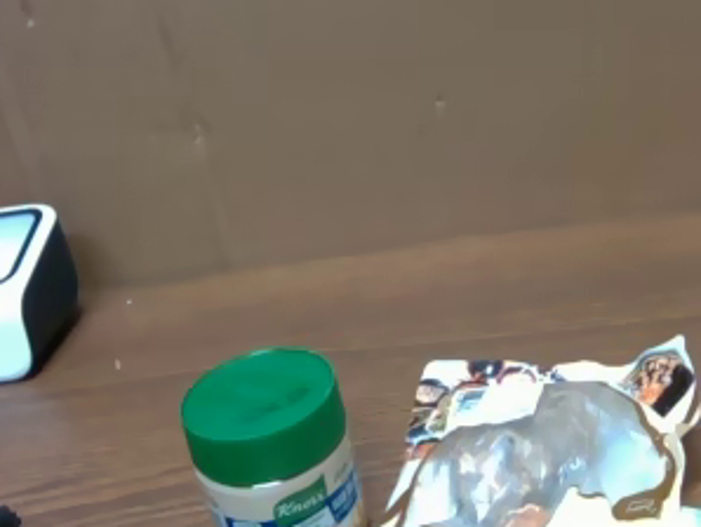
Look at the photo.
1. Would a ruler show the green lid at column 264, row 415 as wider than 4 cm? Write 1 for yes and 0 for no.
1
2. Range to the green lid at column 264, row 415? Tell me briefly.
The green lid at column 264, row 415 is at a depth of 29.8 cm.
